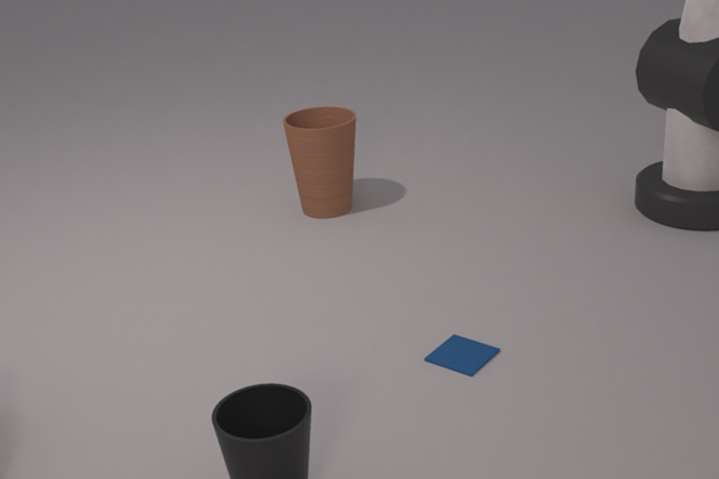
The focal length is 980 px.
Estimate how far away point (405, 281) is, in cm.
95.1
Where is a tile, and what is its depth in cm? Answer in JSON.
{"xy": [462, 355], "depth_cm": 81.7}
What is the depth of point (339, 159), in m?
1.068
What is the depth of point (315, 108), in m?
1.113
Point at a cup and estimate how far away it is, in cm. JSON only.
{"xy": [323, 159], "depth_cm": 106.1}
